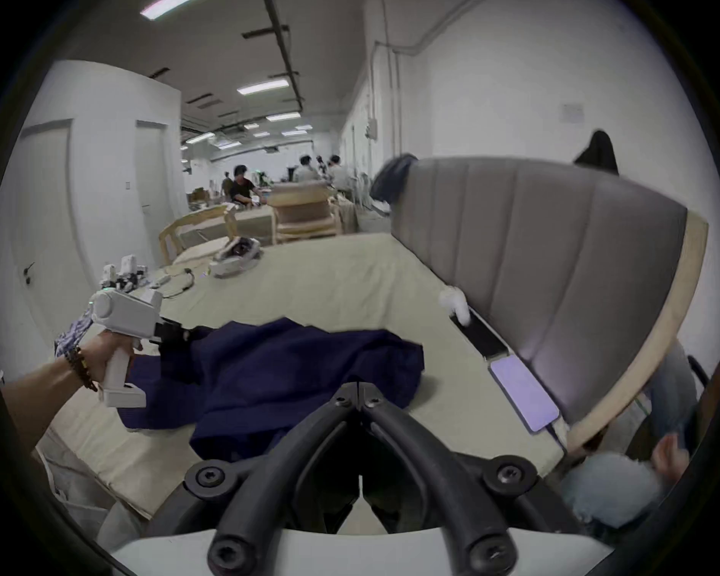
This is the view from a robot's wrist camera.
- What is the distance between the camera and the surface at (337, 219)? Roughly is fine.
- about 166 centimetres
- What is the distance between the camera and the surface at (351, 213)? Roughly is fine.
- about 202 centimetres
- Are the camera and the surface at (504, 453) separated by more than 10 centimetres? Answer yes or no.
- yes
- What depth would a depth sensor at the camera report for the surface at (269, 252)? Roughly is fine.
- about 96 centimetres
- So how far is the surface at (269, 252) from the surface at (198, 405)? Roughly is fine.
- about 80 centimetres
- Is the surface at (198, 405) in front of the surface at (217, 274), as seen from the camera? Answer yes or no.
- yes
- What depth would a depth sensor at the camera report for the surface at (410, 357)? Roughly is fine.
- about 32 centimetres
